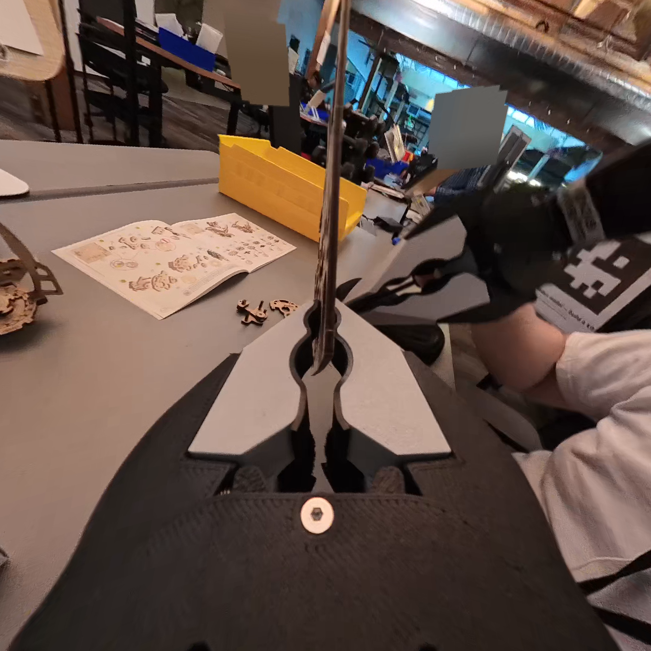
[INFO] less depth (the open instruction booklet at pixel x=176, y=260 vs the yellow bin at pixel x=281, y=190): the open instruction booklet
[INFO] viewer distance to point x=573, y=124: 4.78 m
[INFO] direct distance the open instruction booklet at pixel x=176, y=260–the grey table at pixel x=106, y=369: 0.16 m
